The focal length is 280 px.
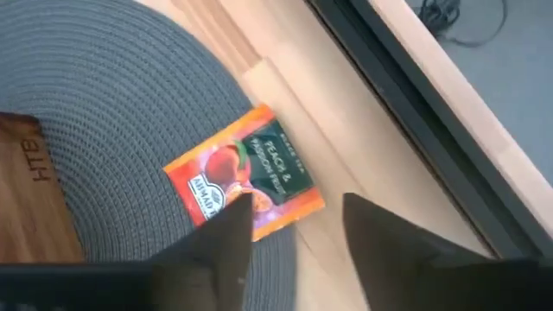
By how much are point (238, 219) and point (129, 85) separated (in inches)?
5.78

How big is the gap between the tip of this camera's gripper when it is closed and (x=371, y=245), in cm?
3.3

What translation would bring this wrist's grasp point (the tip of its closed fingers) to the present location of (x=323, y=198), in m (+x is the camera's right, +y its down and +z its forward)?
(0.017, 0.004, 0.048)

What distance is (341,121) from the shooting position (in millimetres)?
155

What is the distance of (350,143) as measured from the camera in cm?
15.4

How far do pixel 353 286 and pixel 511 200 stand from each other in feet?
0.281

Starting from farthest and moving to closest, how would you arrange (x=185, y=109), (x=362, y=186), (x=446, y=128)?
(x=185, y=109) > (x=362, y=186) > (x=446, y=128)

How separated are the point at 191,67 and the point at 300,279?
142mm

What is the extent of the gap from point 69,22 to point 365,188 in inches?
8.81

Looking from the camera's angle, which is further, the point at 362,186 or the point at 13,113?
the point at 13,113

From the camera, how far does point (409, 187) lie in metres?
0.148

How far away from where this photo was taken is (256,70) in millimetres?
165

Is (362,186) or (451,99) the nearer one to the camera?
(451,99)

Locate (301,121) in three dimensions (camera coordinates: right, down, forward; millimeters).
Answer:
(16, -21, 160)

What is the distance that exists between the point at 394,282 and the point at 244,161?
0.109 meters

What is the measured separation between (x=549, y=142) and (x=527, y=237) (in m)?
0.773

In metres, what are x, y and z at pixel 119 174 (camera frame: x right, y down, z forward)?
(-0.101, 0.011, 0.183)

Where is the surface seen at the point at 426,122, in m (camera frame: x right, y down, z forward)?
(0.071, -0.017, 0.131)

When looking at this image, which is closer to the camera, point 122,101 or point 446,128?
point 446,128

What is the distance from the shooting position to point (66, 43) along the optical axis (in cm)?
19.2

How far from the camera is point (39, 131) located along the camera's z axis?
0.634ft

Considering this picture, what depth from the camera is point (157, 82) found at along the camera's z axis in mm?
177

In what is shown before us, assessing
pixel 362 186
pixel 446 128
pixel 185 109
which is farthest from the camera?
pixel 185 109

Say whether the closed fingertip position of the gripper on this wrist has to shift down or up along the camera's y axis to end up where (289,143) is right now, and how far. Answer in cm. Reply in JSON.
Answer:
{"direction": "up", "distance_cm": 2.6}

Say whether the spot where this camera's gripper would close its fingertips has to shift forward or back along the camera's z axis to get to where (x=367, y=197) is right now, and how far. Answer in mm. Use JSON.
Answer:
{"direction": "forward", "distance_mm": 43}

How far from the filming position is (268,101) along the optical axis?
16.4cm

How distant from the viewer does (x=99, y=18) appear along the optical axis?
0.608ft
